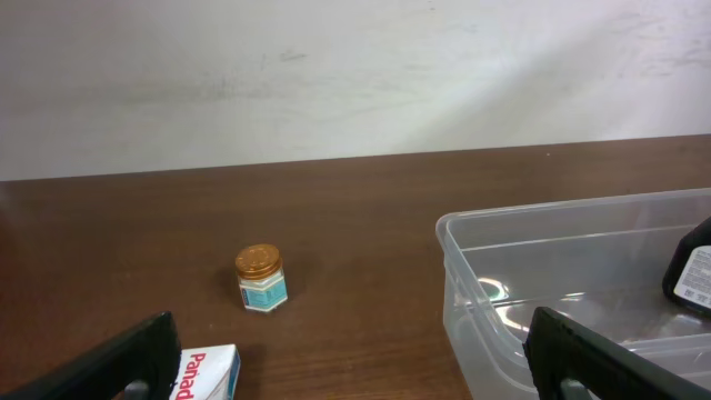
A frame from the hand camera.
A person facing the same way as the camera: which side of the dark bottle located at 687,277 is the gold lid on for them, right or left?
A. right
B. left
B
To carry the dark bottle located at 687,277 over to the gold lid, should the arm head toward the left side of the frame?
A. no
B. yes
B
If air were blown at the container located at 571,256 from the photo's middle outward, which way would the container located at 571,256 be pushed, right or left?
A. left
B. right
B
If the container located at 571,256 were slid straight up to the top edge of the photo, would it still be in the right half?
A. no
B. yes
B
